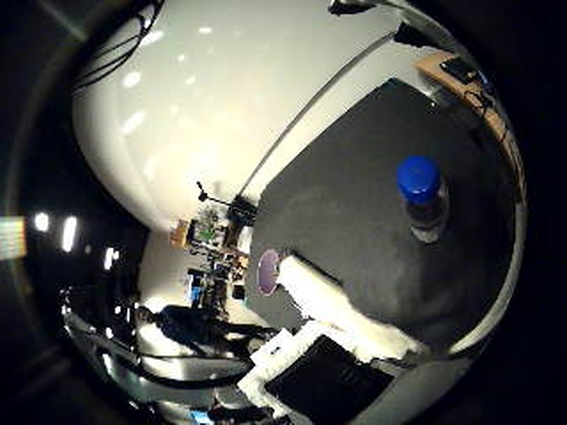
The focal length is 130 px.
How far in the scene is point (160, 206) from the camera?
74.75 inches

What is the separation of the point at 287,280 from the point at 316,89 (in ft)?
2.520

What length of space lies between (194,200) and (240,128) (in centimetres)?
130.8

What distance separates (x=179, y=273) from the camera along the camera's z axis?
13.813 feet

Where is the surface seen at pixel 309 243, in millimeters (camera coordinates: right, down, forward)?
(86, 120, 464)

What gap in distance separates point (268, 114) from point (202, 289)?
559.9 cm

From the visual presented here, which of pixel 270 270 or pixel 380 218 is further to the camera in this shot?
pixel 270 270

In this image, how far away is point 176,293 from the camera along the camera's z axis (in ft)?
12.521

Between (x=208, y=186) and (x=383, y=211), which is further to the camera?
(x=208, y=186)

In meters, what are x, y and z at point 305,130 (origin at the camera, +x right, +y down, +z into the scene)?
(0.115, -0.426, 0.673)

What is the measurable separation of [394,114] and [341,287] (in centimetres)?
54.5

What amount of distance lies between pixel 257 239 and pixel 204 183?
2.763 ft

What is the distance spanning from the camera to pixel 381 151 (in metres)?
0.327

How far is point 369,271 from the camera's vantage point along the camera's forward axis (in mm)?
260

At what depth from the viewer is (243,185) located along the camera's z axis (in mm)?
1201

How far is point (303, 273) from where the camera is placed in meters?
0.364

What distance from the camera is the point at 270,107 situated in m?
0.590

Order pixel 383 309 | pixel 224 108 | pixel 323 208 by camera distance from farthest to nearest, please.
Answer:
1. pixel 224 108
2. pixel 323 208
3. pixel 383 309

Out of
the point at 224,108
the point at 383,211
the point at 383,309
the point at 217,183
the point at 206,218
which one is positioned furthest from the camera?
the point at 206,218

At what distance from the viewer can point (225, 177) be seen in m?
1.132

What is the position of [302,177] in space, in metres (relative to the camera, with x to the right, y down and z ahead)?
(0.088, -0.154, 0.666)

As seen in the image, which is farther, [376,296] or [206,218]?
[206,218]

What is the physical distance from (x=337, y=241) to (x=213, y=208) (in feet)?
5.555
